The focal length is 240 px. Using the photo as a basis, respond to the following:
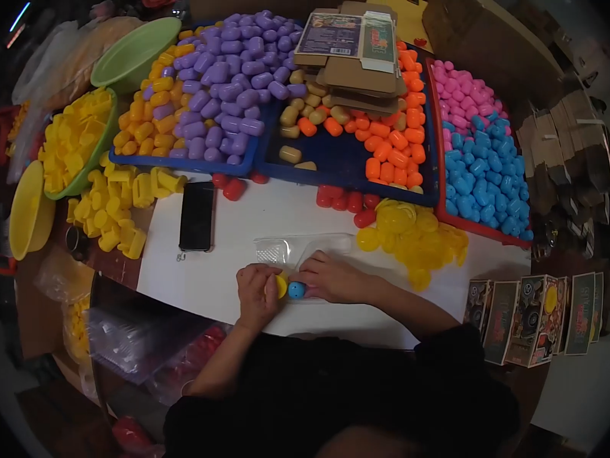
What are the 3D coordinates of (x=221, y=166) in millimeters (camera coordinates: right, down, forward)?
(-158, -118, 414)

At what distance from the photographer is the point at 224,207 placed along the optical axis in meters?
0.47

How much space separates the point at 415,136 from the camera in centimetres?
45.3

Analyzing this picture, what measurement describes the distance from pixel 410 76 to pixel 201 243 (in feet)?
2.02

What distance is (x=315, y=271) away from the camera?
38.7 cm

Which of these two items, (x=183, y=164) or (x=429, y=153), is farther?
(x=429, y=153)

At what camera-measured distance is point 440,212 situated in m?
0.43

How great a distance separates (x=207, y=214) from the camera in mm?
452

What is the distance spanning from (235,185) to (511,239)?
66.8 cm

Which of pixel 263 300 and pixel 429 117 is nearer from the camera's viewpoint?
pixel 263 300

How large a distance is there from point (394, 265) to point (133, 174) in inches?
24.08

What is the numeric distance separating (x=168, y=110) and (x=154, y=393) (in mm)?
1082

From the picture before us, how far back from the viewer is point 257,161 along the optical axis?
1.349ft

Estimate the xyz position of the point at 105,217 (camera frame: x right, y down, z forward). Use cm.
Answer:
(-44.8, -2.6, 38.3)

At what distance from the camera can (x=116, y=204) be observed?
39.6 centimetres

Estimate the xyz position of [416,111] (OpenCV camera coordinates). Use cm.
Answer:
(24.5, -25.8, 42.8)

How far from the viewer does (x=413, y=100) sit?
1.444ft

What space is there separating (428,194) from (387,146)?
14.1cm

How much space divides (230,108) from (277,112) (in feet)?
0.33

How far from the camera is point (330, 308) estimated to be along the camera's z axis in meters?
0.43

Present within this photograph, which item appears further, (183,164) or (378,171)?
(378,171)
